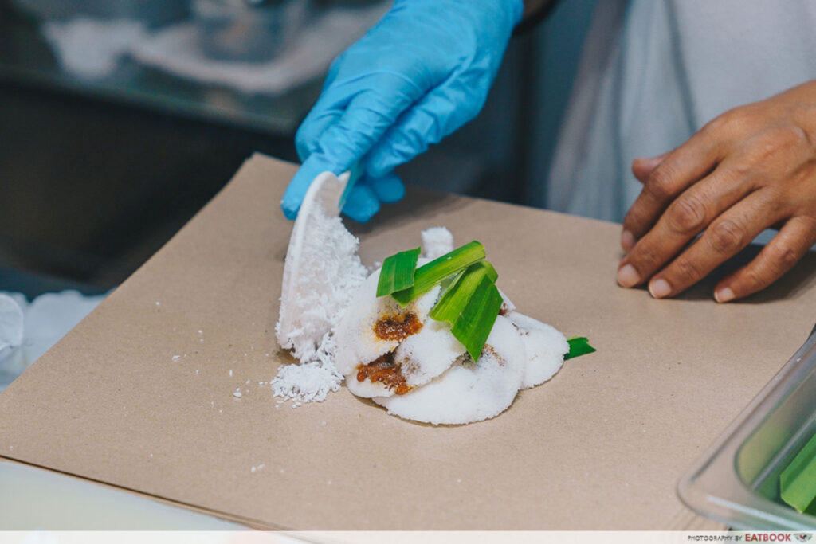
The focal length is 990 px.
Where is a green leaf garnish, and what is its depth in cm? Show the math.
Location: (471, 307)
Endpoints: (468, 352), (479, 261)
Size in pixels = sqrt((479 - 468)**2 + (352 - 261)**2) = 92 px
Real size ~ 5.0 cm
Distance = focal length * real size / size in pixels = 990 * 5.0 / 92 = 53.8 cm
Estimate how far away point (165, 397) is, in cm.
54.1
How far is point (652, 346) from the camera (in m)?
0.578
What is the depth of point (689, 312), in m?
0.609
